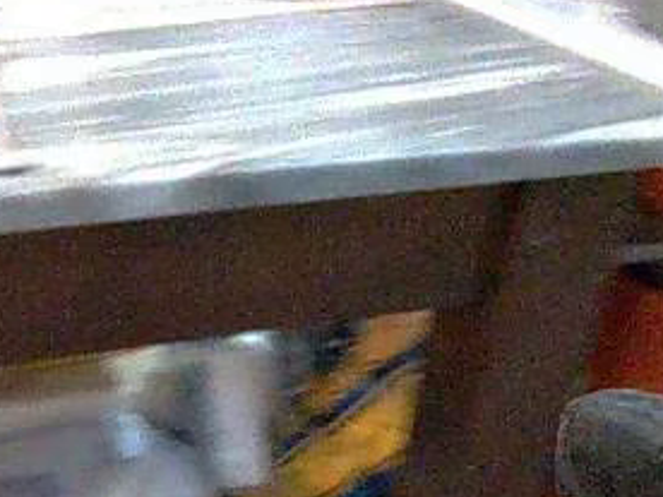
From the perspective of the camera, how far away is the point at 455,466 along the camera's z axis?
564 mm

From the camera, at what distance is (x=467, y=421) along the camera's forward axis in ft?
1.79

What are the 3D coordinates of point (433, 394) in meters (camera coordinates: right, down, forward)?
(0.058, 0.085, 0.569)

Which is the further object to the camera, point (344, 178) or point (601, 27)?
point (601, 27)

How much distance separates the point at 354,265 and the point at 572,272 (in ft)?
0.41

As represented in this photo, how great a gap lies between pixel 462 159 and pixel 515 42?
0.657ft

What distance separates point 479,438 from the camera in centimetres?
54.7

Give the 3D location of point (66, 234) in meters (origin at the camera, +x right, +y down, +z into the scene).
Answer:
(-0.102, -0.006, 0.369)

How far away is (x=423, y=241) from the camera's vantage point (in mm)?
460

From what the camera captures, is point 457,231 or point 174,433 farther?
point 174,433

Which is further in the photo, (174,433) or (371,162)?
(174,433)

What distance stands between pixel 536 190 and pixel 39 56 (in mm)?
251

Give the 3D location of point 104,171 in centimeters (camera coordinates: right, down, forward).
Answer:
(-8.5, -2.9, 36.4)

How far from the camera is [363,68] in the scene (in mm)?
522

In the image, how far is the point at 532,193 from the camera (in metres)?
0.47

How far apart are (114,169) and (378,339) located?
507 millimetres

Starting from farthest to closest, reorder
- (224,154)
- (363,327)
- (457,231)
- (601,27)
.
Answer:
1. (363,327)
2. (601,27)
3. (457,231)
4. (224,154)

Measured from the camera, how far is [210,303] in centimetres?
42.1

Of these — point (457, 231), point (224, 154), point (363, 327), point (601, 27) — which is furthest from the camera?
point (363, 327)

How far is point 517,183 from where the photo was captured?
1.535ft

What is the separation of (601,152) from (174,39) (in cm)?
23.1

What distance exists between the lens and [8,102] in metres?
0.43

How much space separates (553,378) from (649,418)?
0.47 meters
